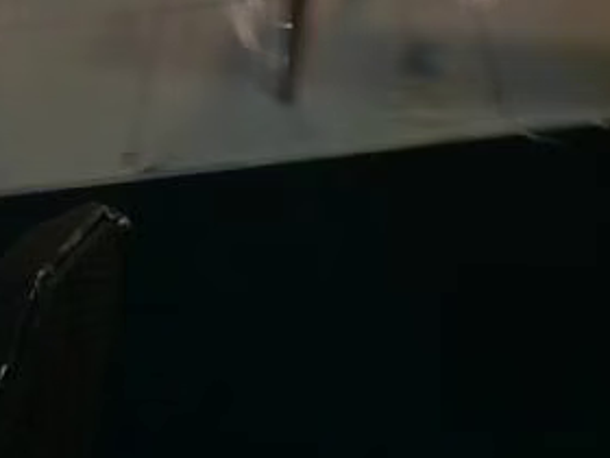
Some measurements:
The spot at pixel (94, 225) to the spot at pixel (9, 336), how far? (Unit: centimeters) Just the number.
Answer: 2
camera to the spot at pixel (94, 225) distance pls
(Unit: centimeters) Just the number.
Answer: 10
Looking at this photo, what's the depth of the spot at pixel (5, 315)? (Unit: centimeters) Just the number.
Answer: 8
How much distance separates the camera from the spot at pixel (9, 336)? (Unit: centimeters) Just the number.
Answer: 8
Is it more than 10 cm from the camera to the spot at pixel (35, 382)?
Answer: no
